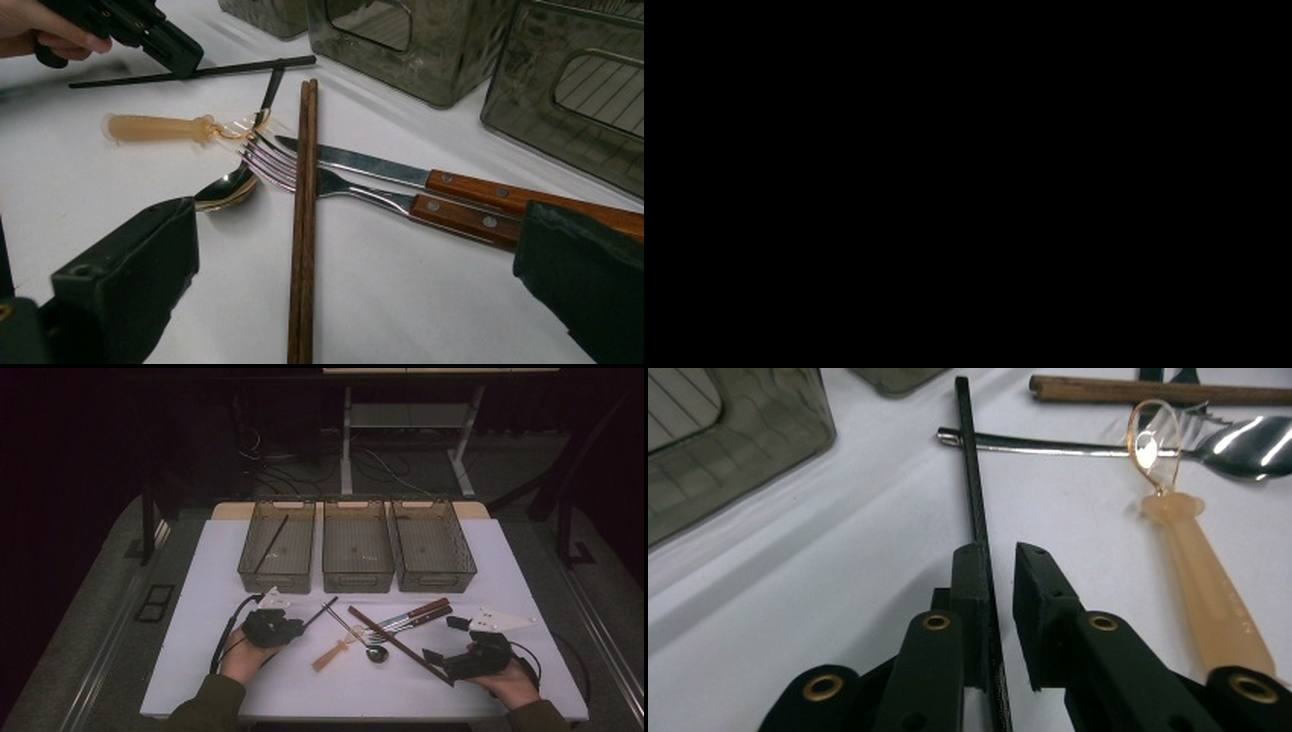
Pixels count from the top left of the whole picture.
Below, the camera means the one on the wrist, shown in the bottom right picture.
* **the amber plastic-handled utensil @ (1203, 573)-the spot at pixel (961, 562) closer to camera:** spot at pixel (961, 562)
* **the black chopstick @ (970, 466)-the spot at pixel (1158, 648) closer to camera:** spot at pixel (1158, 648)
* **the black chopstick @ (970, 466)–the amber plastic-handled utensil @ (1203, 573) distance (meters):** 0.10
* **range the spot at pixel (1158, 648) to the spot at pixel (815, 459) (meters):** 0.15
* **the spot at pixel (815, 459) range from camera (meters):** 0.14
